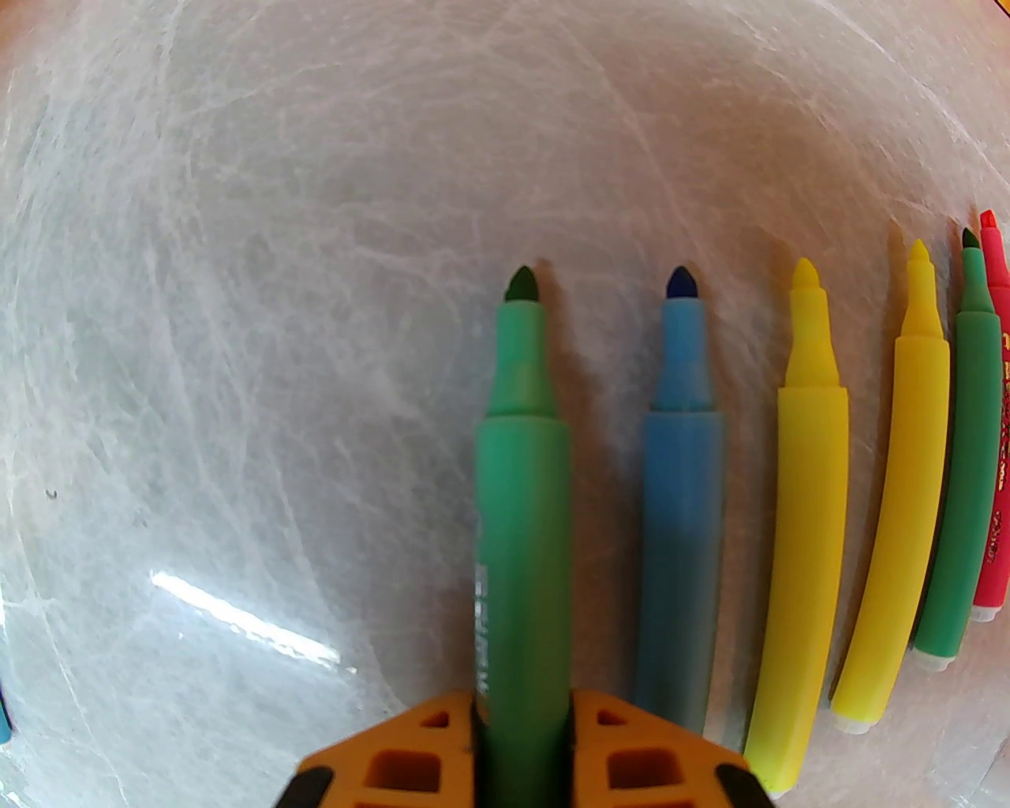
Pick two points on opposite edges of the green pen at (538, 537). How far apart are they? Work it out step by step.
Real span ≈ 1.4 cm
Opposite edges: (478, 537), (571, 537)
Span in the image = 571 − 478 = 93 px
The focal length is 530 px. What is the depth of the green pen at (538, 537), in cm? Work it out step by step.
Depth = focal length × real span ÷ span in the image = 530 × 1.4 ÷ 93 = 8.0 cm
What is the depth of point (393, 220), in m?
0.089
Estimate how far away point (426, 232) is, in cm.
9.0
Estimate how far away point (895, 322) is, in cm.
9.9
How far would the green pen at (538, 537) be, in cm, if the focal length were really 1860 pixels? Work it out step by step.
Depth = focal length × real span ÷ span in the image = 1860 × 1.4 ÷ 93 = 28.0 cm
